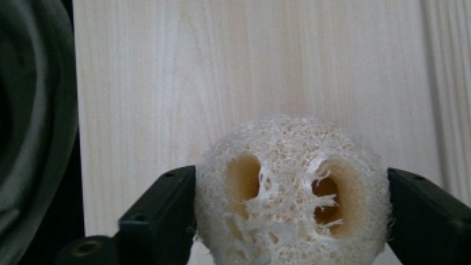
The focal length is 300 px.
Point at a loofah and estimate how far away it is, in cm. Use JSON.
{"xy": [293, 204], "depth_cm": 8.2}
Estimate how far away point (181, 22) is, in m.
0.179
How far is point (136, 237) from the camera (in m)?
0.066
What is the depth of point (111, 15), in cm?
18.3
